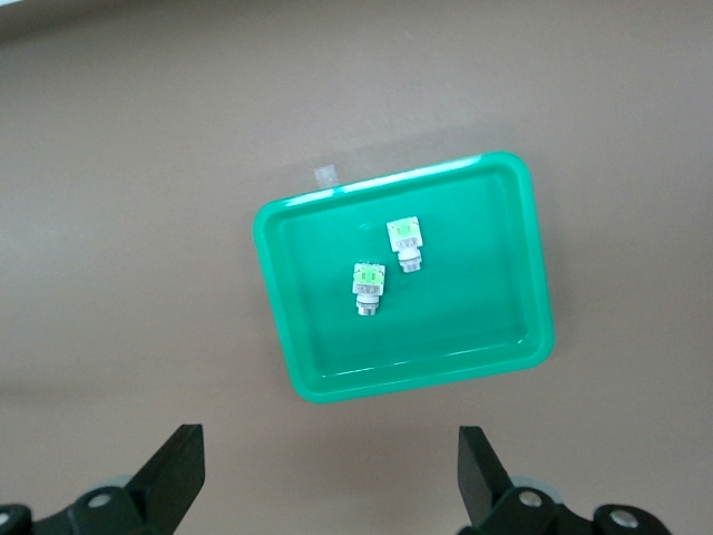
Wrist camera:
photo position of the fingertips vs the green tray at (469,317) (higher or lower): lower
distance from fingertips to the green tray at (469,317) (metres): 0.414
